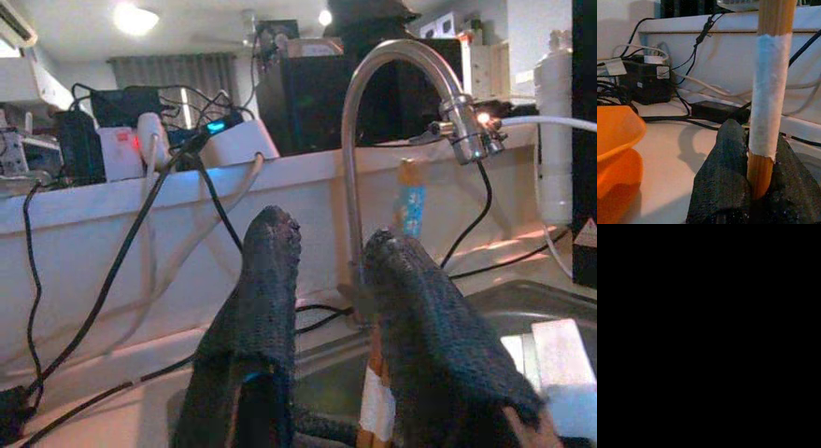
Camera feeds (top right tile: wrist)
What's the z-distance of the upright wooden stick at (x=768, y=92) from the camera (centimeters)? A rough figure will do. 5
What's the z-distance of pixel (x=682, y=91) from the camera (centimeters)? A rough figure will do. 63
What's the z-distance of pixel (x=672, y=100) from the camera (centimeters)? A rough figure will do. 65
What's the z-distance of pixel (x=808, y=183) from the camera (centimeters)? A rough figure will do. 6
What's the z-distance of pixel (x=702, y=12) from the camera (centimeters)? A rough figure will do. 62
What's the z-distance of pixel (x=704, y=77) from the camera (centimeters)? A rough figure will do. 57
